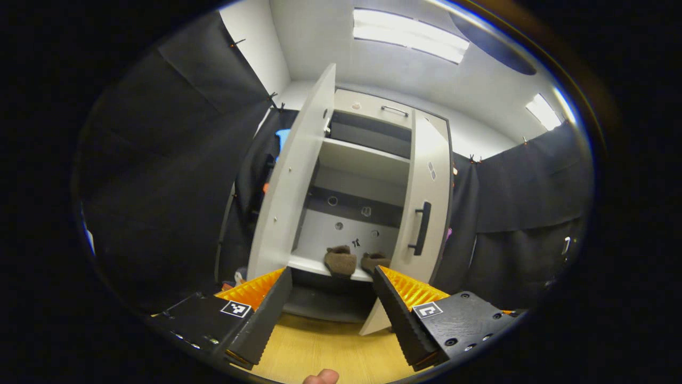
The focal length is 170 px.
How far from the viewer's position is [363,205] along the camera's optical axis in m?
0.78

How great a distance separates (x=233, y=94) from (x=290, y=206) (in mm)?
904

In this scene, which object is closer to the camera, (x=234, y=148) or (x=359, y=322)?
(x=359, y=322)

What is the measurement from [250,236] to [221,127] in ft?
2.44

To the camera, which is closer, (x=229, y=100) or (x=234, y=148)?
(x=229, y=100)

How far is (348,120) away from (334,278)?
0.80m

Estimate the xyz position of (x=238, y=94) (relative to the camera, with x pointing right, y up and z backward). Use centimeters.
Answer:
(-60.8, 67.9, -71.9)

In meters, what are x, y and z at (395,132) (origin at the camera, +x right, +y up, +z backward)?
(0.234, 0.296, -0.650)

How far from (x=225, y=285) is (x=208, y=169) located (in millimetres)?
635

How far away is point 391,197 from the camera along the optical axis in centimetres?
78.7

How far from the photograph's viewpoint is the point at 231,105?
71.2 cm

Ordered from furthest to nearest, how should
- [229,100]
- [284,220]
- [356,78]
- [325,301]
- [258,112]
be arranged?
[356,78] > [258,112] > [229,100] > [325,301] > [284,220]

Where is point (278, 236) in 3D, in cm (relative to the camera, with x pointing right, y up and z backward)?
(-12.6, -9.8, -32.6)

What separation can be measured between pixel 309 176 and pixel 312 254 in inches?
17.75

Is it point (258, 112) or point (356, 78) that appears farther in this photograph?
point (356, 78)

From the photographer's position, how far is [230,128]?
0.78 metres

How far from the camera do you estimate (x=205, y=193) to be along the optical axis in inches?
26.87

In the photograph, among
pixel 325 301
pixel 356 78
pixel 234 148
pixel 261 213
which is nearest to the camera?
pixel 261 213

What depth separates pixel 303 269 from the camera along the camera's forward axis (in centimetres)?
47.9

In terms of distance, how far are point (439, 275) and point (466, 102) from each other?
2.60m

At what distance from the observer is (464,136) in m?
1.75

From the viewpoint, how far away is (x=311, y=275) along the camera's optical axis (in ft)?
2.33

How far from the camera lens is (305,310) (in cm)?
46.2
